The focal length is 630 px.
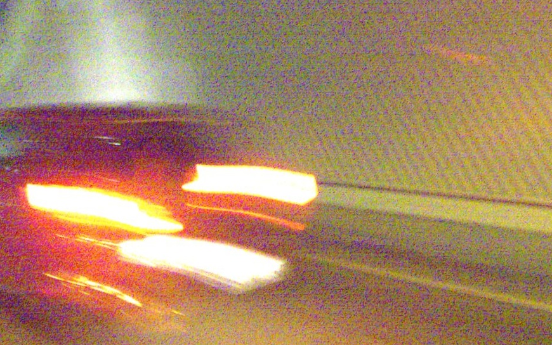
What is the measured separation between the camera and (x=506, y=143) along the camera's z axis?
5.78 metres

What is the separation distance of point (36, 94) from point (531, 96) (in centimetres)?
996

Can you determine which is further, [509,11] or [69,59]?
[69,59]

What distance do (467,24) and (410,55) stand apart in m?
0.73

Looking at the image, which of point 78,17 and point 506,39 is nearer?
point 506,39

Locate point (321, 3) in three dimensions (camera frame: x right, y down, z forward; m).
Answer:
(0.52, -1.90, 7.13)

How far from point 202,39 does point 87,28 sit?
3.10 meters

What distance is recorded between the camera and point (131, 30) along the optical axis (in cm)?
989

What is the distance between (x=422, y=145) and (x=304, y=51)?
194 centimetres

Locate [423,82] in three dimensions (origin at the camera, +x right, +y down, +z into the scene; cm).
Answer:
(151, -89, 634)

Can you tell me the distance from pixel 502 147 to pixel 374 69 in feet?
5.41

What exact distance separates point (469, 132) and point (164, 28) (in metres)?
5.13

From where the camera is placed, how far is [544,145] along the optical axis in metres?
5.58

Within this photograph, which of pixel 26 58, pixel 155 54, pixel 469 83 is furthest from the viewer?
pixel 26 58

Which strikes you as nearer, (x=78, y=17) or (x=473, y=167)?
(x=473, y=167)

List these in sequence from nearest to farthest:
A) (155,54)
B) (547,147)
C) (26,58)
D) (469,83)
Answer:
(547,147), (469,83), (155,54), (26,58)

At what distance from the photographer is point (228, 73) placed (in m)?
8.44

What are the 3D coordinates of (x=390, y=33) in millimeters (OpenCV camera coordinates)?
(1223, -1440, 6567)

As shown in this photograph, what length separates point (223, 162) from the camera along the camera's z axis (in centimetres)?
491

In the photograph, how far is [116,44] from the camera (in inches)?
405

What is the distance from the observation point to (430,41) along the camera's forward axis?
245 inches

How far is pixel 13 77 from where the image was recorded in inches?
527

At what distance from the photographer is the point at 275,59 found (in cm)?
779
